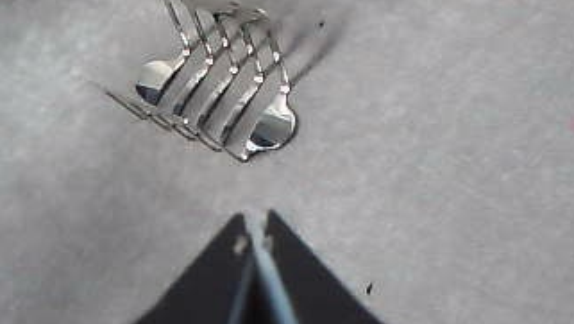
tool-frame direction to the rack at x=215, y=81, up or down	down
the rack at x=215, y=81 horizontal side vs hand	left
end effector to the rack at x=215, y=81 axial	35.2 centimeters
